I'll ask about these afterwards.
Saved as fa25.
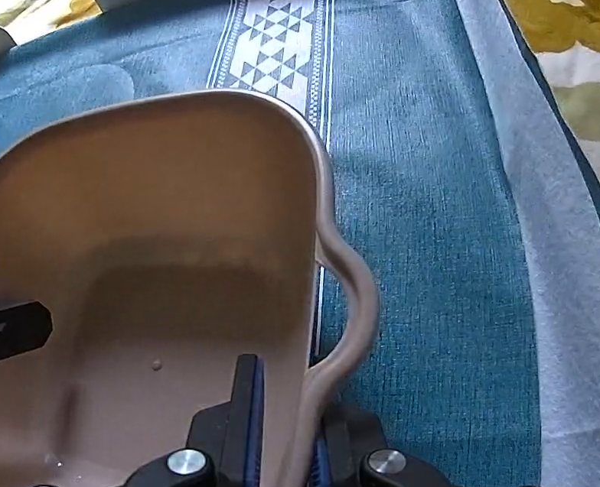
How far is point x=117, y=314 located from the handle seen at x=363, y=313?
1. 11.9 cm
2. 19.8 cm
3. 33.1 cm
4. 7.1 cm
1
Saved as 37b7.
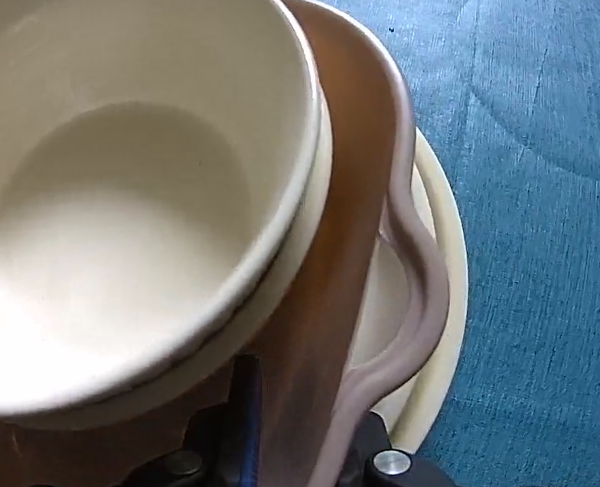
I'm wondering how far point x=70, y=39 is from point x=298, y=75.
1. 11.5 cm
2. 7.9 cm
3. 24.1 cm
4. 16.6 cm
2
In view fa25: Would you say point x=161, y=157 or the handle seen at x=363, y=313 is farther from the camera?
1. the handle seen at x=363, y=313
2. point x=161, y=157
2
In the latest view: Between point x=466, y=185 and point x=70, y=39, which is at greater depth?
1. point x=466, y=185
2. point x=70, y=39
1
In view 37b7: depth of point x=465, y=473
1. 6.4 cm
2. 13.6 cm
2
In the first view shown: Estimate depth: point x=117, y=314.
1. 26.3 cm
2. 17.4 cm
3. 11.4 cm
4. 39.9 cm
2
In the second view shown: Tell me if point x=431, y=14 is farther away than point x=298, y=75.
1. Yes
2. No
1
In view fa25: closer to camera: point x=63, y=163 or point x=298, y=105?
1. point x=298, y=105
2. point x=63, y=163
2
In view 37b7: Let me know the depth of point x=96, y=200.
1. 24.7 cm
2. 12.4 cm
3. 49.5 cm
2
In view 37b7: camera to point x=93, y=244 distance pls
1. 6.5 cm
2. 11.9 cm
2
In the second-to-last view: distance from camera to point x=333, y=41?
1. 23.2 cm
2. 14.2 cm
1
